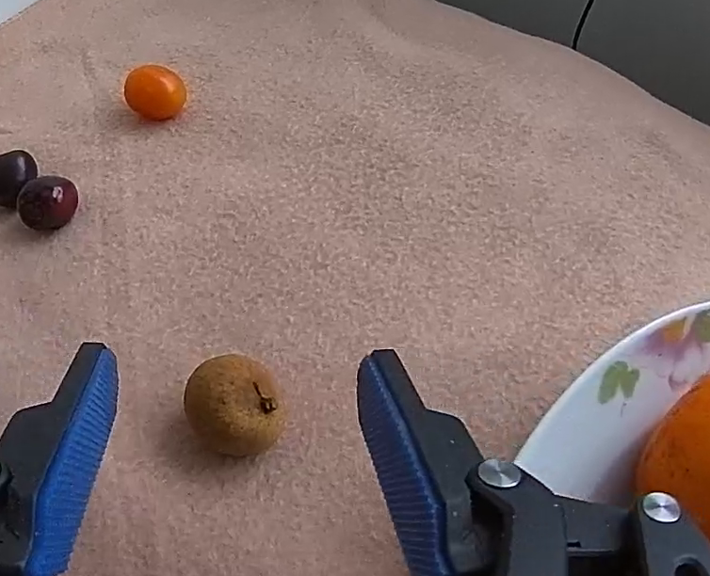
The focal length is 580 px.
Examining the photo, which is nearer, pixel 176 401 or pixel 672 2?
pixel 176 401

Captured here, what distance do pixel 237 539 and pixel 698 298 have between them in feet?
0.568

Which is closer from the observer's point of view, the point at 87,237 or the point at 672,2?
the point at 87,237

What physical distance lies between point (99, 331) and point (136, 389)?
0.026m

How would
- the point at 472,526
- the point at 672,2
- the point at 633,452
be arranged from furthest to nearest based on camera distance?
1. the point at 672,2
2. the point at 633,452
3. the point at 472,526

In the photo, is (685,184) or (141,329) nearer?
(141,329)

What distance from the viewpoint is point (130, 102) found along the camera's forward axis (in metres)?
0.231

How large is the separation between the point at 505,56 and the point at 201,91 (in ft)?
0.478

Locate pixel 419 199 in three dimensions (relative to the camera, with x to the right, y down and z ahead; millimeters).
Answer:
(24, -32, 212)

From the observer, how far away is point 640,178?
0.716 ft

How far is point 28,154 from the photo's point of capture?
8.30 inches

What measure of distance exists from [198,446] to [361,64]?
181mm

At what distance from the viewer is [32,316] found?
183 millimetres

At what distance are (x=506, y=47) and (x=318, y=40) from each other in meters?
0.093

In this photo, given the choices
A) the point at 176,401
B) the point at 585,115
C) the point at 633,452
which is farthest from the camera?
the point at 585,115

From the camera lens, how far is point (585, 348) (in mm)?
179

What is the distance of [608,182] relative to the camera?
217mm

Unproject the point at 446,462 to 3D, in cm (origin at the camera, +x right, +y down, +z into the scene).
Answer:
(1.5, 2.7, 8.7)

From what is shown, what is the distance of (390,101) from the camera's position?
241mm

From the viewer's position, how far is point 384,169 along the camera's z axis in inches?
8.66

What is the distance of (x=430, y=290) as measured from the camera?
19.3 centimetres

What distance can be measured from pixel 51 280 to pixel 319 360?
103 mm

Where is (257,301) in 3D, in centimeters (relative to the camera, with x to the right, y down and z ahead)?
(-3.2, 0.5, 19.1)
